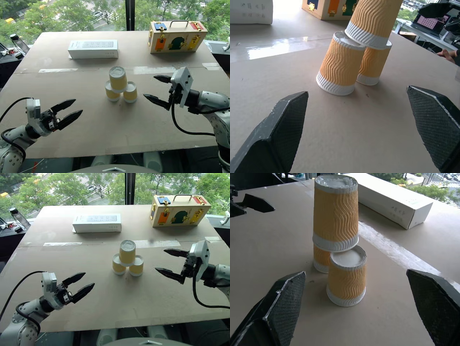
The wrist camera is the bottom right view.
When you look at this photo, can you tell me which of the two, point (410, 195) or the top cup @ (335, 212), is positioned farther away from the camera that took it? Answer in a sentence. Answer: It's point (410, 195).
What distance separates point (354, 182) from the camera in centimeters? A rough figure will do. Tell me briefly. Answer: Roughly 18 centimeters.
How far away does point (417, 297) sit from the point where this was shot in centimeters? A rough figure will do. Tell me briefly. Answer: 9 centimeters or so.
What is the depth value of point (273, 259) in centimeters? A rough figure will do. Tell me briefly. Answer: 31 centimeters from the camera.
